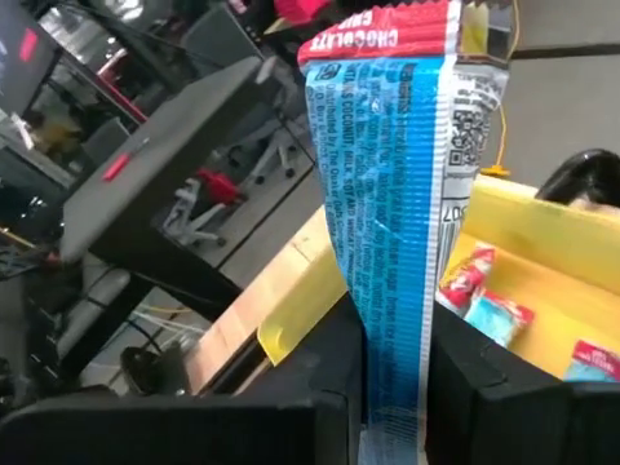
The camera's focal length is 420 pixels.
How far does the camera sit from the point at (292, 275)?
0.5 m
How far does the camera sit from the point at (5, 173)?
2.8 m
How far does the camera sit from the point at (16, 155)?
2.8 m
